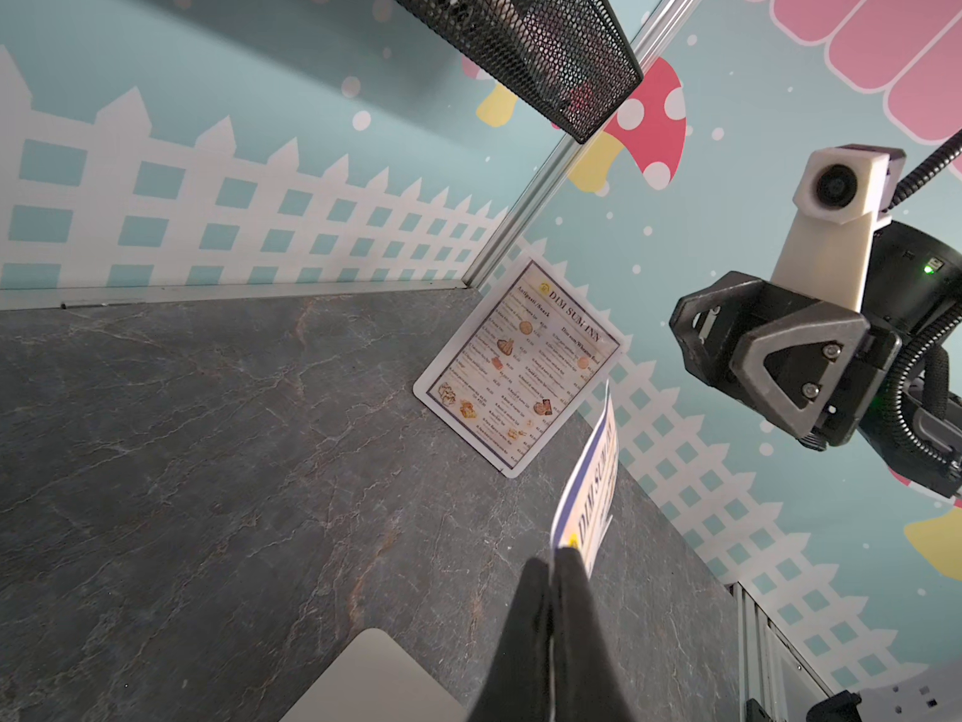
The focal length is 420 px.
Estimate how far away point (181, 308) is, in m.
0.39
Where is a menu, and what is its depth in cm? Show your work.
Pixel: (537, 348)
Endpoints: (469, 432), (576, 302)
Size in the image = √((576 - 469)² + (432 - 302)²) = 168 px
Real size ≈ 19.7 cm
Depth = focal length × real size / size in the image = 420 × 19.7 / 168 = 49.2 cm
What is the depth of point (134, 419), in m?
0.30
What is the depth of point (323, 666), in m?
0.28
